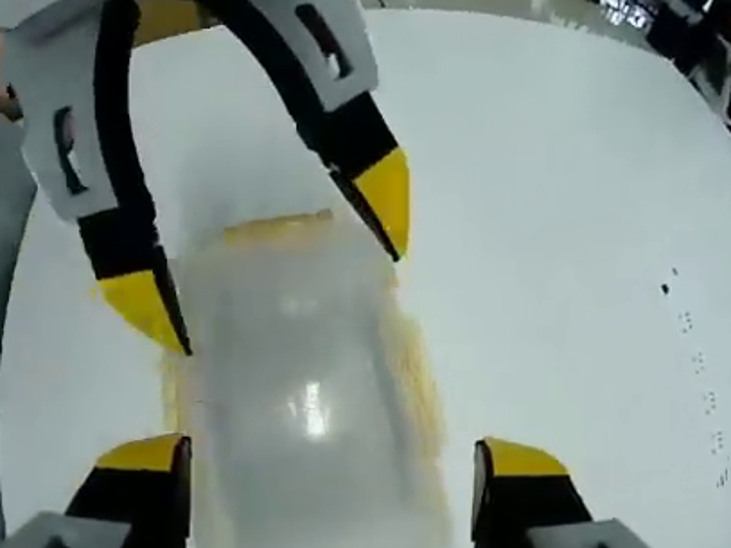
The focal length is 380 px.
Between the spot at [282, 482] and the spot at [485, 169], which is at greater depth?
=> spot at [485, 169]
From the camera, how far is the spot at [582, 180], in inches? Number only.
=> 12.7
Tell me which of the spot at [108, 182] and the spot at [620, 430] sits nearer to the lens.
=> spot at [108, 182]
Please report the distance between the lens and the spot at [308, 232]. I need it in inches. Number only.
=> 10.6
